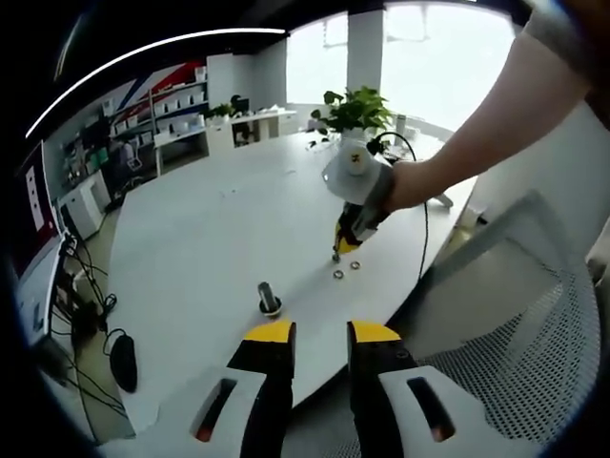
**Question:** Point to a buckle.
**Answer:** Not in the image

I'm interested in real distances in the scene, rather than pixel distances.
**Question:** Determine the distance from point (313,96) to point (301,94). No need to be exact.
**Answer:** 35 cm

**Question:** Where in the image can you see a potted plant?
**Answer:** (353,110)

